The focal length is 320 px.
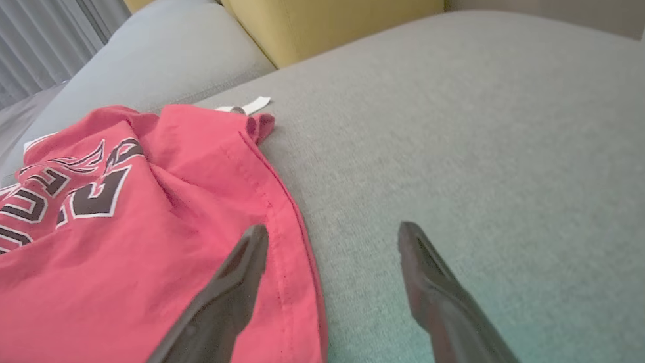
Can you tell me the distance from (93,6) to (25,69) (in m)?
0.893

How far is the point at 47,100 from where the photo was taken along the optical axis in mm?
2731

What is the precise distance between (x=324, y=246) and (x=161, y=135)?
0.669 feet

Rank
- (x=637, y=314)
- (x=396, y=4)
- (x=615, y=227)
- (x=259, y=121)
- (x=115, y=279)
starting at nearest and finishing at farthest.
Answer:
(x=637, y=314), (x=615, y=227), (x=115, y=279), (x=259, y=121), (x=396, y=4)

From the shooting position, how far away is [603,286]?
131 millimetres

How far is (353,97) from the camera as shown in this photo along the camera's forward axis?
29.3cm

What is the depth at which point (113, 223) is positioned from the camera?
0.210 metres

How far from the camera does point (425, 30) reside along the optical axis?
0.401 meters

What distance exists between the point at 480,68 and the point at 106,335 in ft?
1.071

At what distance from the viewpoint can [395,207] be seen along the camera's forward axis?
18.5cm

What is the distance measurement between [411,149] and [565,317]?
127 mm

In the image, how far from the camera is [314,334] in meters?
0.138

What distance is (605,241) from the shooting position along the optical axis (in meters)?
0.145

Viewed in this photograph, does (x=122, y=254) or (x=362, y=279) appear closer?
(x=362, y=279)

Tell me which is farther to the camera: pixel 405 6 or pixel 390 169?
pixel 405 6

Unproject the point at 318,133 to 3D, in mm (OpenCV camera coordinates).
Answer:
(-3, -37, 259)

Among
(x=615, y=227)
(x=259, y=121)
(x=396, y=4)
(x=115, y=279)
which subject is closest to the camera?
(x=615, y=227)

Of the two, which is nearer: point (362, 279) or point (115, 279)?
point (362, 279)

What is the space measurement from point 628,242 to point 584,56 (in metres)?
0.186

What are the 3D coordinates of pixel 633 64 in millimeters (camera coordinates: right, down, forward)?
(234, -89, 237)

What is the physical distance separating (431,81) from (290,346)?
237 mm

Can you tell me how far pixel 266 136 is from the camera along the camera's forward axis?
0.905 feet

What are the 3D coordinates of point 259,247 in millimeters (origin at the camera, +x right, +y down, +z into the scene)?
(-20, 20, 99)
